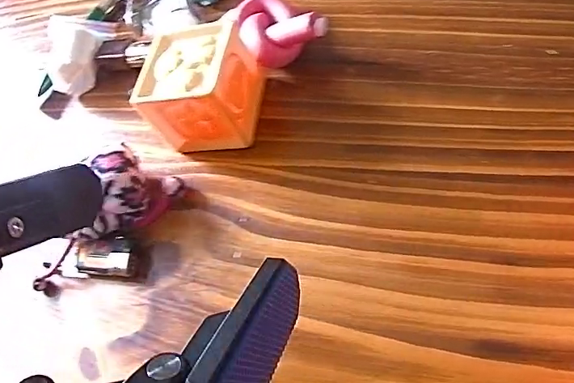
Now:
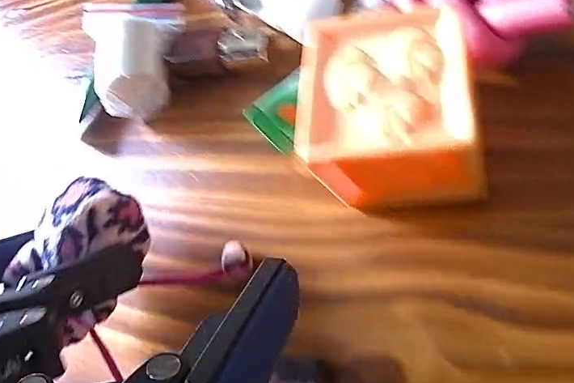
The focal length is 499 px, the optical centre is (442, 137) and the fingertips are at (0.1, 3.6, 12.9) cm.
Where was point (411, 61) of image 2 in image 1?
[200, 53]
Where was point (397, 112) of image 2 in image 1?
[183, 79]
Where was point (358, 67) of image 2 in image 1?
[174, 56]
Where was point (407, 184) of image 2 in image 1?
[195, 130]
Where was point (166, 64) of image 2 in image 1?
[95, 60]
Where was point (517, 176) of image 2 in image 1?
[272, 136]
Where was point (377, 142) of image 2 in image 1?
[169, 96]
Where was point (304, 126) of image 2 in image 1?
[137, 88]
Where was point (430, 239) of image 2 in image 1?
[212, 171]
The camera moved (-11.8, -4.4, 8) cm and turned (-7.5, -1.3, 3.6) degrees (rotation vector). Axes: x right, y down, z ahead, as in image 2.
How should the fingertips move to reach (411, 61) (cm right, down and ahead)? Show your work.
Same point in image 1: (200, 53)
Lens distortion: too large to triangulate
Depth by eye ~ 15.6 cm
Right of the camera = (x - centre x) * depth / focal length = (411 - 442) * 15.6 / 499 = -1.0 cm
Down from the camera = (y - centre y) * depth / focal length = (61 - 137) * 15.6 / 499 = -2.4 cm
Offset = (right, down, depth) - fingertips = (-1.0, -2.4, 15.6) - (0.1, 3.6, 12.9) = (-1.1, -6.0, 2.7) cm
Would the fingertips close on that exact spot? no
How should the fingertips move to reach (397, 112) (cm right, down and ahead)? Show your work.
Same point in image 1: (183, 79)
Lens distortion: too large to triangulate
Depth by eye ~ 14.9 cm
Right of the camera = (x - centre x) * depth / focal length = (397 - 442) * 14.9 / 499 = -1.3 cm
Down from the camera = (y - centre y) * depth / focal length = (112 - 137) * 14.9 / 499 = -0.7 cm
Offset = (right, down, depth) - fingertips = (-1.3, -0.7, 14.9) - (0.1, 3.6, 12.9) = (-1.4, -4.3, 2.0) cm
Would the fingertips close on that exact spot? no
